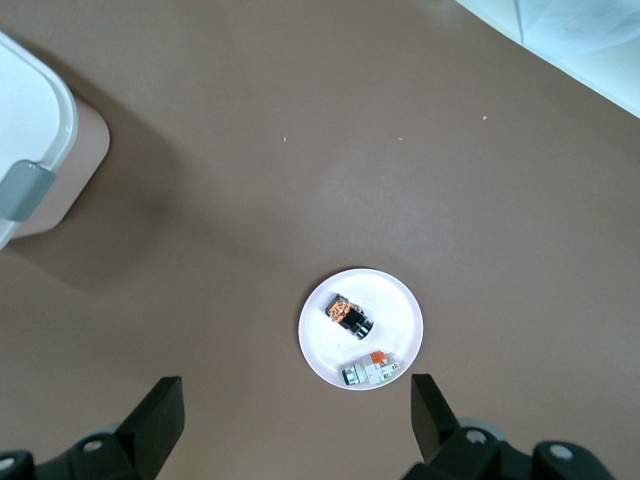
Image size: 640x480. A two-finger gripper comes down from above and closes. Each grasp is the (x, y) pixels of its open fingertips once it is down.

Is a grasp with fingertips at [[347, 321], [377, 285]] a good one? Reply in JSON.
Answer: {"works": false, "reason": "finger_hits_object"}

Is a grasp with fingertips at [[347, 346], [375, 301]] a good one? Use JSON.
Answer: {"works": true}

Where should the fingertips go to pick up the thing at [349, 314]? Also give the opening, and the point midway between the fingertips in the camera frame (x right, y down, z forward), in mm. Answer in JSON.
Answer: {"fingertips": [[337, 329], [360, 298]], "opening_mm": 57, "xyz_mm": [40, 107, 576]}

